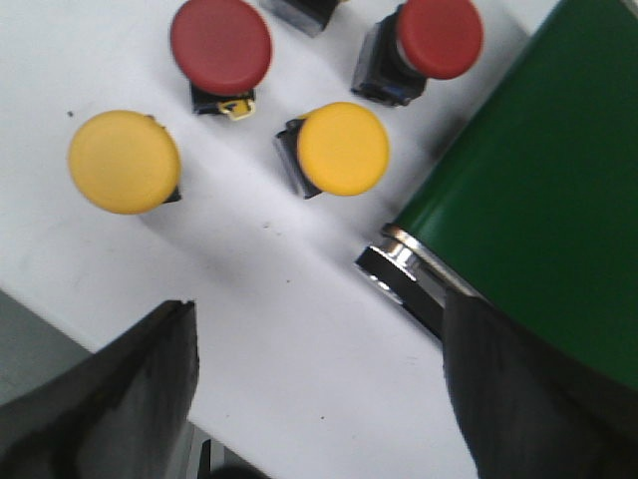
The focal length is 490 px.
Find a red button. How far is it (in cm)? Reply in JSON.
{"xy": [220, 37], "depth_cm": 18.4}
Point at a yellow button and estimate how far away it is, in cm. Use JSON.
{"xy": [125, 167], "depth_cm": 17.9}
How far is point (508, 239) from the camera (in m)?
0.22
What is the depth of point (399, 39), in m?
0.21
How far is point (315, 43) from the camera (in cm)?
26.9
